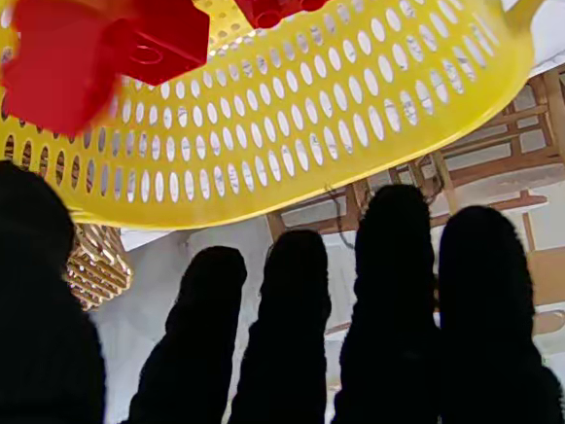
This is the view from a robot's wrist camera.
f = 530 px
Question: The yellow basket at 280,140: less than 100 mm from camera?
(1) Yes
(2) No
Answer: (2) No

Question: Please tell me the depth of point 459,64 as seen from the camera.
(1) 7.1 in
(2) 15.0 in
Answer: (1) 7.1 in

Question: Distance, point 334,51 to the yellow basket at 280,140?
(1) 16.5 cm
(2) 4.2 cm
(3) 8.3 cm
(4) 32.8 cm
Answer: (2) 4.2 cm

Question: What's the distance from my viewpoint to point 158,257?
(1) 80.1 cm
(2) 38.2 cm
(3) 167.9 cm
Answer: (1) 80.1 cm

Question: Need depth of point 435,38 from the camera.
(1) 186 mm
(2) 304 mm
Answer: (1) 186 mm

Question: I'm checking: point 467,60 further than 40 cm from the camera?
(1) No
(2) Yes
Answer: (1) No

